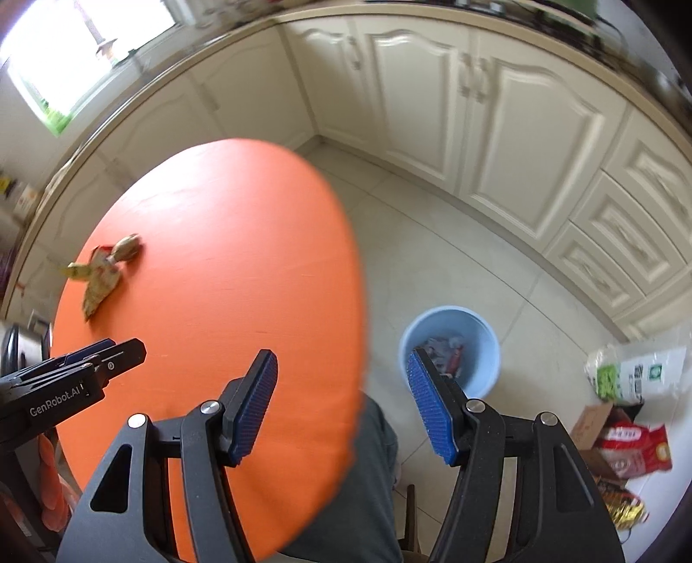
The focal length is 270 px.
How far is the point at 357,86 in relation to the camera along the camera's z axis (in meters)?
0.790

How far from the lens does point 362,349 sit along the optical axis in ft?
0.531

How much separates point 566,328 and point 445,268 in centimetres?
53.6

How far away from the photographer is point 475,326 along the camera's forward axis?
59.2 cm

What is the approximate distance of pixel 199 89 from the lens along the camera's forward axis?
0.698 metres

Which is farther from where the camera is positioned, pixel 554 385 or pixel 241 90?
pixel 241 90

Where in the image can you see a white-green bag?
(636,373)

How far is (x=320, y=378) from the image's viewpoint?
0.520 ft

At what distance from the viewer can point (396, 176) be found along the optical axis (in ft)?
3.649

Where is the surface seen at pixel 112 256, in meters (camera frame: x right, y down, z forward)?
(-0.279, -0.035, 0.238)

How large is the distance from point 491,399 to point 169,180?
0.959m

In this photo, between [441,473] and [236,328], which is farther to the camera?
[441,473]

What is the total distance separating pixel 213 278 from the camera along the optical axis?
20.8 centimetres

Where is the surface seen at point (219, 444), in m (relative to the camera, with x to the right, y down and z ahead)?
(-0.035, 0.047, 0.062)

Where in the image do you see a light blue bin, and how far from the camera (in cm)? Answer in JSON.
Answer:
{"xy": [450, 347], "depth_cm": 70.5}

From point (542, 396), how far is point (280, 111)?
154.4 cm

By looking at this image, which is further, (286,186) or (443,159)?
(443,159)

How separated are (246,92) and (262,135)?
0.771 feet

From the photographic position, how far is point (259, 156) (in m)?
0.268
